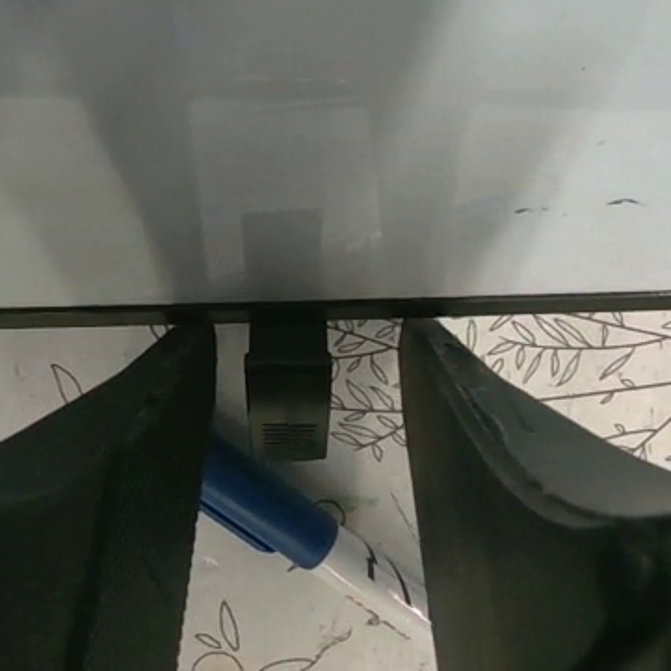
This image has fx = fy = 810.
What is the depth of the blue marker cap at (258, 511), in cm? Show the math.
True size ≈ 1.3 cm
Edge pixels: (239, 538), (279, 482)
Size in the image = √((279 - 239)² + (538 - 482)²) = 69 px
Distance from the camera = focal length · true size / size in the image = 810 · 1.3 / 69 = 15.3 cm
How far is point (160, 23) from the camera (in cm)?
7.5
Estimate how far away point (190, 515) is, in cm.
12.0
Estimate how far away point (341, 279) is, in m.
0.12
